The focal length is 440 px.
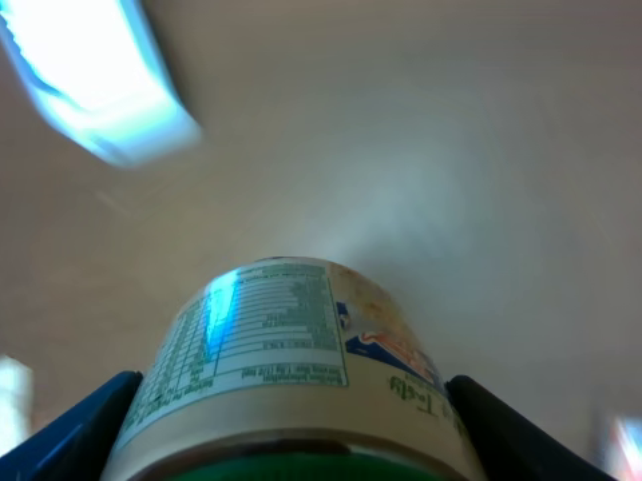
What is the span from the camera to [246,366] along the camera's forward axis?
70 millimetres

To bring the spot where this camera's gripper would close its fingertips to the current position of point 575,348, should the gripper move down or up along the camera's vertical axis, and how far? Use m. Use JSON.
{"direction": "down", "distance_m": 0.040}

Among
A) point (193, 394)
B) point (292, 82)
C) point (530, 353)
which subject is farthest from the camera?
point (292, 82)

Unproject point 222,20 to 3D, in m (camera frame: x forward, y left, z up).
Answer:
(0.364, 0.084, 0.188)

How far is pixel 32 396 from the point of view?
366 mm

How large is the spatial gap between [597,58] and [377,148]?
16.6 centimetres

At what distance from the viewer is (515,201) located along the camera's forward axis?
0.318 metres

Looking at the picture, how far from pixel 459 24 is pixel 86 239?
353 mm

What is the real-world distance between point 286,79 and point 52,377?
12.77 inches

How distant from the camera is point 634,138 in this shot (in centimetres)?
30.9

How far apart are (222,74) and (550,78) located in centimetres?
25.3

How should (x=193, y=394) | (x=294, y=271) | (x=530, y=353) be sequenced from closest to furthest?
(x=193, y=394) < (x=294, y=271) < (x=530, y=353)

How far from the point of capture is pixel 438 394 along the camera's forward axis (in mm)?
77

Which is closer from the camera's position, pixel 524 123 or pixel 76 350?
pixel 524 123

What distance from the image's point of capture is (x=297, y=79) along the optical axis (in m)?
0.350

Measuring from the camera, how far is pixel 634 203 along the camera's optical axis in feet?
1.004

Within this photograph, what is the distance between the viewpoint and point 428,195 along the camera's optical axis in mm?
328

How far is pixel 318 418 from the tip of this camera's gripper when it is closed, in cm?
3.6

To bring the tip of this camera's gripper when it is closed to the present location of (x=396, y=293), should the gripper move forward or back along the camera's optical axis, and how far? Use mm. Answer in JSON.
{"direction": "forward", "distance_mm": 232}

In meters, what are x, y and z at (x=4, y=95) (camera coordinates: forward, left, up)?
(0.393, 0.300, 0.138)

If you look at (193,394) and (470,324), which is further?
(470,324)

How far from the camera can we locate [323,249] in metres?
0.337

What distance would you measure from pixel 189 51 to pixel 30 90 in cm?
16.2

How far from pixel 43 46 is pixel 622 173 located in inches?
16.49

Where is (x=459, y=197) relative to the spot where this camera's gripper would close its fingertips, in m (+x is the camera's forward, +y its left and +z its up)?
(0.229, -0.106, 0.066)

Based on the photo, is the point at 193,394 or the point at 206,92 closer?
the point at 193,394

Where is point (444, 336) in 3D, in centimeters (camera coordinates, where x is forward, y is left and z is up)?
(31.9, -8.9, -7.0)
